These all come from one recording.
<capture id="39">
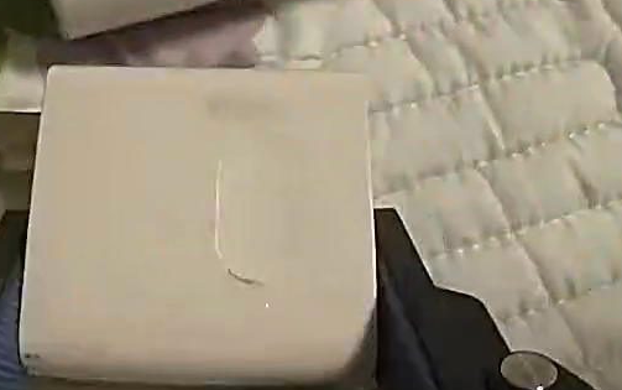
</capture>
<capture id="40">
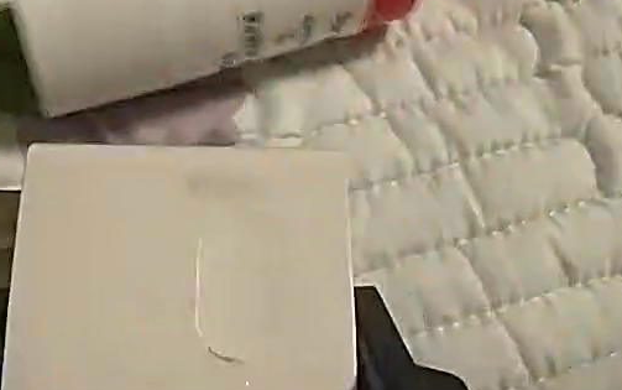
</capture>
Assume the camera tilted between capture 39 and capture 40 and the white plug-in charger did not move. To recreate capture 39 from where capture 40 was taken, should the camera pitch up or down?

Down.

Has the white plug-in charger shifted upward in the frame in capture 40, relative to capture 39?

No.

